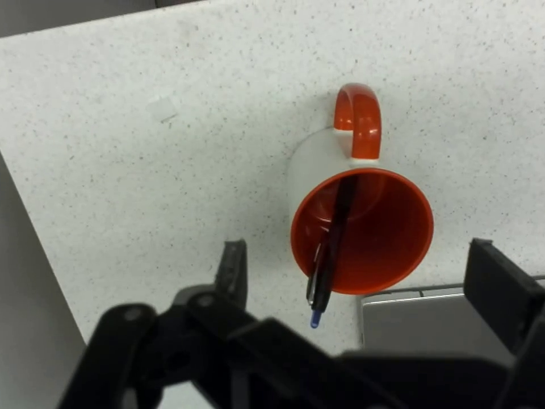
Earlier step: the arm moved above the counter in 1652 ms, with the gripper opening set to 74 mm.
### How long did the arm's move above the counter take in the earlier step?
1652 ms

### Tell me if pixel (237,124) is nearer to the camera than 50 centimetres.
yep

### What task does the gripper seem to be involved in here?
Handling a pen and a mug

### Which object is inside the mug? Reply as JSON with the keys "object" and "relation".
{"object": "pen", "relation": "in the mug"}

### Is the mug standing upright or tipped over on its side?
Tipped over on its side

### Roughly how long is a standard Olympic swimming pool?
50 metres

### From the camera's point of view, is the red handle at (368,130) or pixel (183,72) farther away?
pixel (183,72)

